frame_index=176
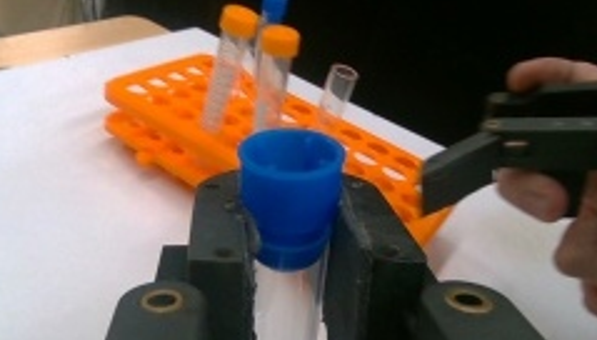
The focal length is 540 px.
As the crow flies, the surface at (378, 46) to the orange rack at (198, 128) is 35.7 in.
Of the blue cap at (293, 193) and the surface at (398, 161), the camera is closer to the blue cap at (293, 193).
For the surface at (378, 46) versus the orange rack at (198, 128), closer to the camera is the orange rack at (198, 128).
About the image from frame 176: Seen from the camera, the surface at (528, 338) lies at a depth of 2.6 in.
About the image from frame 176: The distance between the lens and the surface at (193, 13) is 57.7 in.
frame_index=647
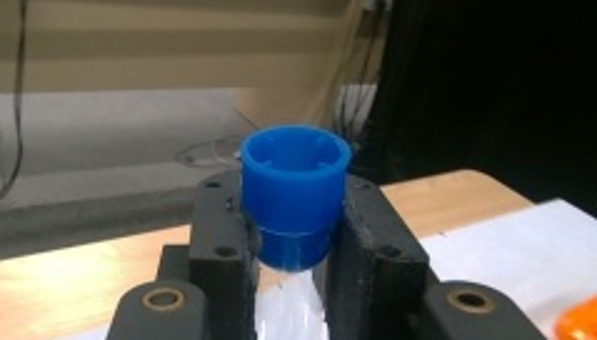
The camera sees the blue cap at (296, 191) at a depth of 3.5 in.
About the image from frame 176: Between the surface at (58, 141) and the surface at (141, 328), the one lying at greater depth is the surface at (58, 141).
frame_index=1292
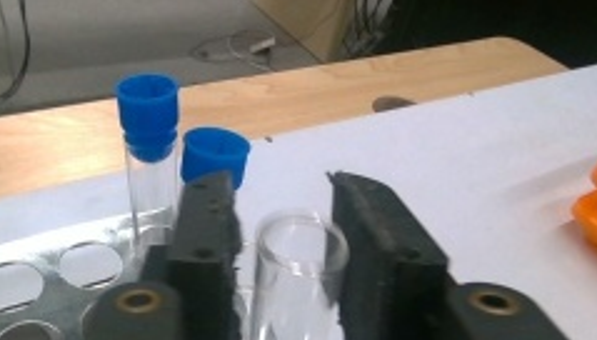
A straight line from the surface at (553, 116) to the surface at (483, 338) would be 17.4 in long.
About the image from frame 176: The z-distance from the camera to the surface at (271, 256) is 3.8 in.
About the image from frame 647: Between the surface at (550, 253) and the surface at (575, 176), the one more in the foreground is the surface at (550, 253).
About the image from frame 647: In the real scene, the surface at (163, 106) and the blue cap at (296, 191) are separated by 89.9 in, point to point.
